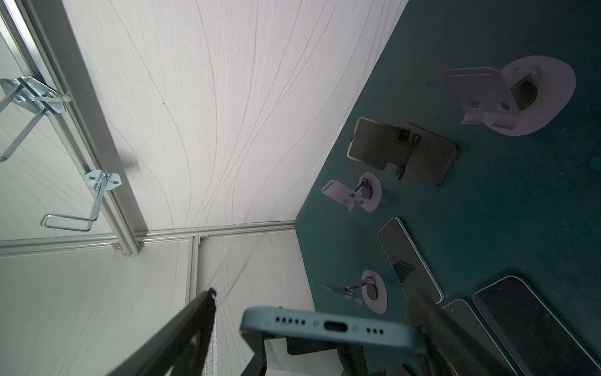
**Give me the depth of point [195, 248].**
It's roughly 74.7 centimetres from the lens.

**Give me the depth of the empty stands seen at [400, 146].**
It's roughly 32.8 centimetres from the lens.

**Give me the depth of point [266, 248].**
It's roughly 86.2 centimetres from the lens.

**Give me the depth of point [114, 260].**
It's roughly 66.4 centimetres from the lens.

